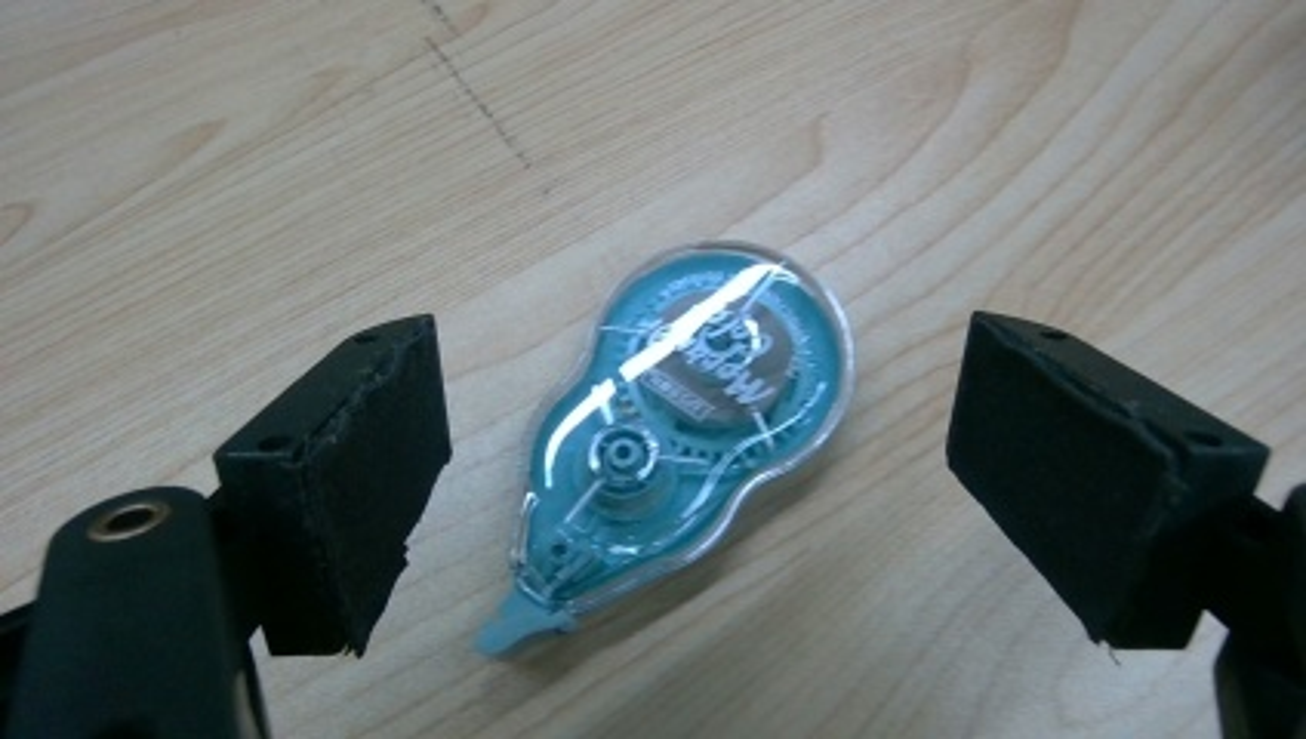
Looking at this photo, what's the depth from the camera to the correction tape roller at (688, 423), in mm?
122
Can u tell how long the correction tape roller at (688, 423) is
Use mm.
78
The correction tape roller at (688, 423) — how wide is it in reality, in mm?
38
